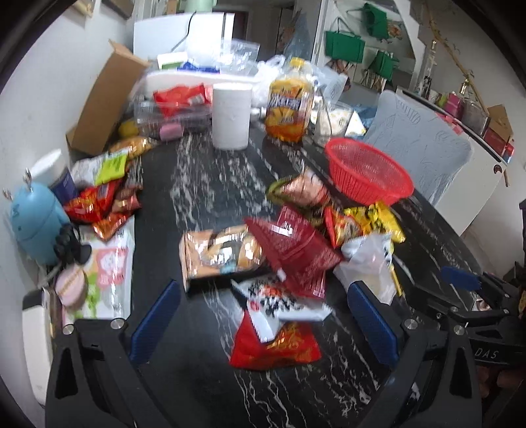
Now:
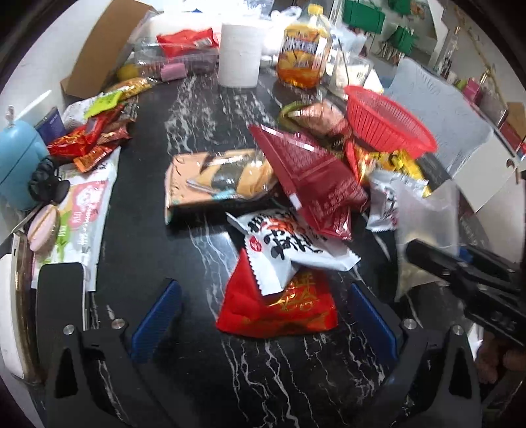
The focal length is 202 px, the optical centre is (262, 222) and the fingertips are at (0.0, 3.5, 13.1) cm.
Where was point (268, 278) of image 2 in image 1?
[264, 330]
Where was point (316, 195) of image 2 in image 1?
[297, 268]
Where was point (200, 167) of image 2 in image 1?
[207, 245]
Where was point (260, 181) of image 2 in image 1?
[255, 255]
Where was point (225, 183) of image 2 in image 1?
[228, 258]
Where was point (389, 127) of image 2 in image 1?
[365, 183]
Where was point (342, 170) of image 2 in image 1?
[317, 245]
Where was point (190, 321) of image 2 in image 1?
[211, 361]
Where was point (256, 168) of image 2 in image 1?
[251, 243]
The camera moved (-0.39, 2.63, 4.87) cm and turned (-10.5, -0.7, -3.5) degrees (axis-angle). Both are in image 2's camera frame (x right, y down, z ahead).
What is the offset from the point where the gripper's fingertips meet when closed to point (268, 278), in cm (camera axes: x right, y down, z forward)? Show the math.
Match in image 1: (264, 330)
Lens distortion: too large to triangulate
Depth by eye: about 9.9 cm
Right of the camera = (x - centre x) * depth / focal length = (268 - 262) * 9.9 / 202 = 0.3 cm
Down from the camera = (y - centre y) * depth / focal length = (278 - 222) * 9.9 / 202 = 2.7 cm
From the fingertips = (right, down, depth) - fingertips = (0.3, 2.7, 9.9) - (0.0, 3.5, 13.1) = (0.3, -0.8, -3.2) cm
Between the fingers? maybe
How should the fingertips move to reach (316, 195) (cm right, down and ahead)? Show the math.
Match in image 1: (297, 268)
Lens distortion: too large to triangulate
Depth by eye: about 11.6 cm
Right of the camera = (x - centre x) * depth / focal length = (316 - 262) * 11.6 / 202 = 3.1 cm
Down from the camera = (y - centre y) * depth / focal length = (195 - 222) * 11.6 / 202 = -1.6 cm
From the fingertips = (right, down, depth) - fingertips = (3.1, -1.6, 11.6) - (0.0, 3.5, 13.1) = (3.1, -5.1, -1.5) cm
Between the fingers? no
